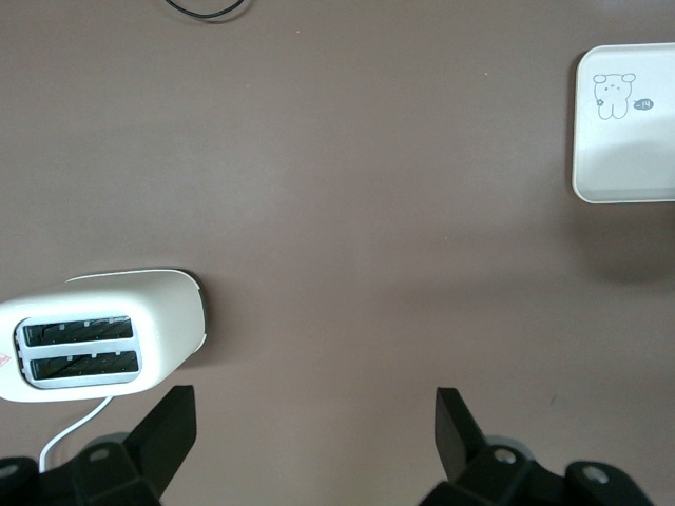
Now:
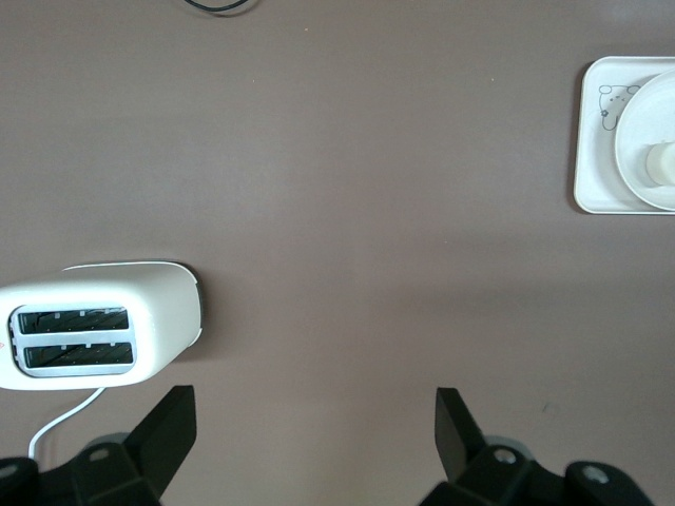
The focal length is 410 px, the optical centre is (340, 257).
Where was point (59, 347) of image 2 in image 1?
[65, 358]
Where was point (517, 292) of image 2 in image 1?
[519, 285]
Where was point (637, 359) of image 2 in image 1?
[643, 348]
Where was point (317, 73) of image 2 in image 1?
[311, 75]
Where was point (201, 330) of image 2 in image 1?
[206, 336]
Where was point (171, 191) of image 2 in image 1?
[170, 198]
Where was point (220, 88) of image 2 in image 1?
[215, 93]
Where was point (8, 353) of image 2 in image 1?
[15, 366]
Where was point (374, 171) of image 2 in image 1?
[372, 170]
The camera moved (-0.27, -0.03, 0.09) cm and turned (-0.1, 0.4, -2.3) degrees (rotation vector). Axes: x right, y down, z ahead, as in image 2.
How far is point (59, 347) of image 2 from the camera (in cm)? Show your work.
In image 1: (65, 358)
Lens distortion: small
Without the rotation = (65, 358) rotated by (0.1, -0.4, 2.3) degrees = (57, 346)
Parallax in x = 57 - 59 = -2 px, too small to triangulate
Depth by eye ≈ 51.2 cm
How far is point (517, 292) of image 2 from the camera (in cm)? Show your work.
In image 1: (519, 285)
Lens distortion: small
Without the rotation = (519, 285) rotated by (0.1, -0.4, 2.3) degrees = (514, 291)
Parallax in x = 514 - 517 = -3 px, too small to triangulate
Depth by eye ≈ 62.2 cm
